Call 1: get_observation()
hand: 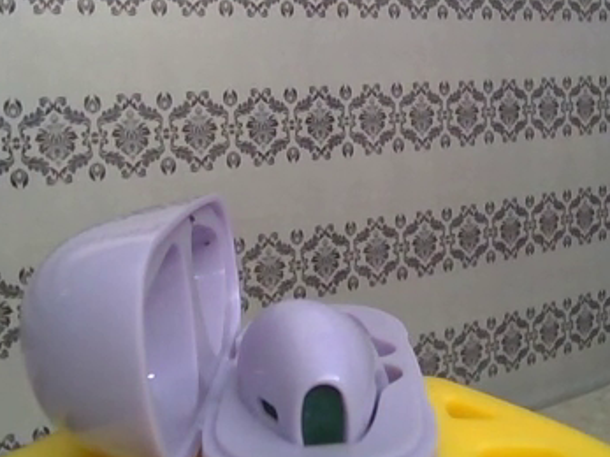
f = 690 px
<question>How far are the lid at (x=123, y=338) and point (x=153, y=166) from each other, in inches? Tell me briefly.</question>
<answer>Looks like 21.6 inches.</answer>
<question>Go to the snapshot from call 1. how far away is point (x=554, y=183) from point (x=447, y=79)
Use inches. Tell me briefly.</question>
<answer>That's roughly 7.8 inches.</answer>
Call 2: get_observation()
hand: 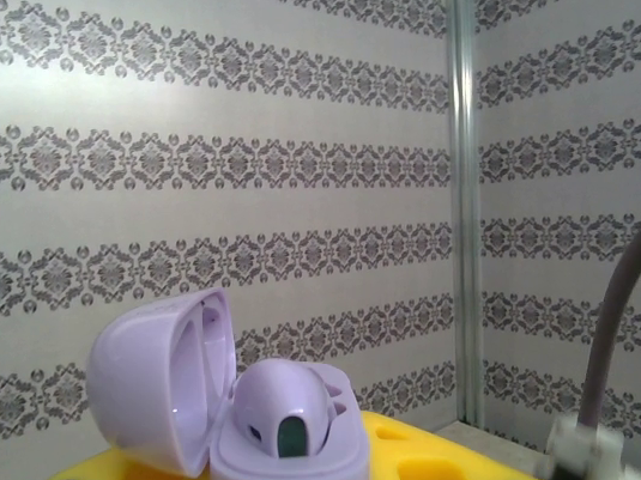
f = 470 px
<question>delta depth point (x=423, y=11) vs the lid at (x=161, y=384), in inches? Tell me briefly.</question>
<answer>Estimated 32.2 inches.</answer>
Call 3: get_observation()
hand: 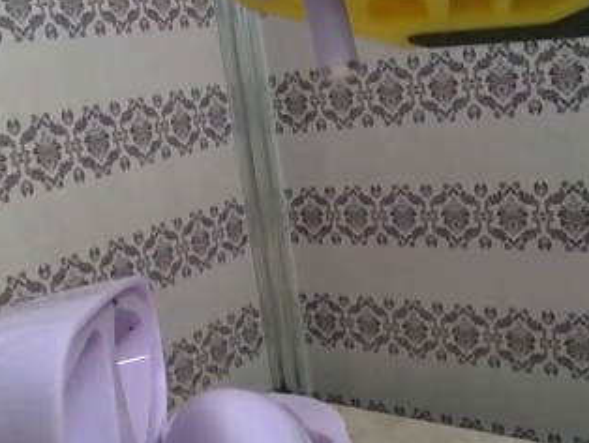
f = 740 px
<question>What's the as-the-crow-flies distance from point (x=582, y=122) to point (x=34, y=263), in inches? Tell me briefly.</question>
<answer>Close to 20.2 inches.</answer>
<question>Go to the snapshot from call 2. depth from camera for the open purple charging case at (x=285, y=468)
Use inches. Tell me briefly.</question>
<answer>Somewhere near 2.1 inches.</answer>
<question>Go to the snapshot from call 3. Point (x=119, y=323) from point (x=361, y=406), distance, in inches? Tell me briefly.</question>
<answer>That's roughly 34.0 inches.</answer>
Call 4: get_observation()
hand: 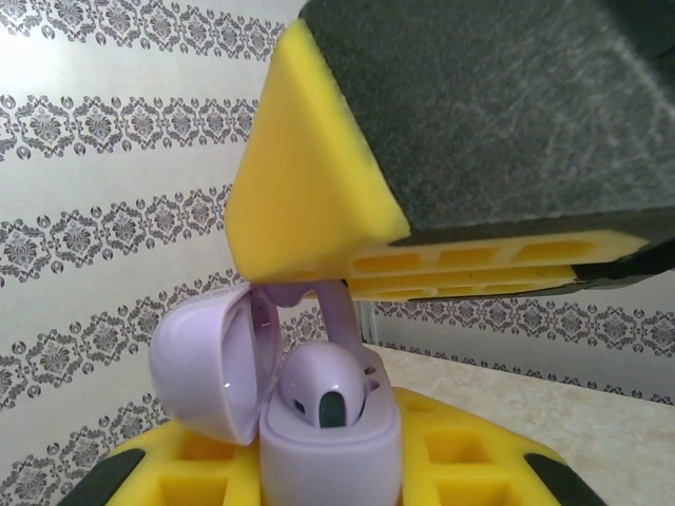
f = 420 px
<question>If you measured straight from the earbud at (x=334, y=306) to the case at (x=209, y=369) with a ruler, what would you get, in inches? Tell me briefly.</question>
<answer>Best guess: 1.0 inches.</answer>
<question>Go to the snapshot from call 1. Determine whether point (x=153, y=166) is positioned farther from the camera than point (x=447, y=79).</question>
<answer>No.</answer>
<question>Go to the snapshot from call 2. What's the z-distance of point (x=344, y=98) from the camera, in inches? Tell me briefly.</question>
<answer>30.1 inches from the camera.</answer>
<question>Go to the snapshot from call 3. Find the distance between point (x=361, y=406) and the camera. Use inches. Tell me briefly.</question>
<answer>Estimated at 35.8 inches.</answer>
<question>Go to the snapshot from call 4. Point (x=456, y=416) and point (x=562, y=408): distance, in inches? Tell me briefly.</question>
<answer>24.4 inches</answer>
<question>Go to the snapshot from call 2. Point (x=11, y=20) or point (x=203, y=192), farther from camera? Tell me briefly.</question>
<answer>Point (x=203, y=192) is the more distant one.</answer>
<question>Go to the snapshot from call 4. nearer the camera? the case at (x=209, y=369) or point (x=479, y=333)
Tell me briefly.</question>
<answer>The case at (x=209, y=369), by the look of it.</answer>
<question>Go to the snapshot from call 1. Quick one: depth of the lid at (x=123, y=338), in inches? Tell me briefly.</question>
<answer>Close to 2.3 inches.</answer>
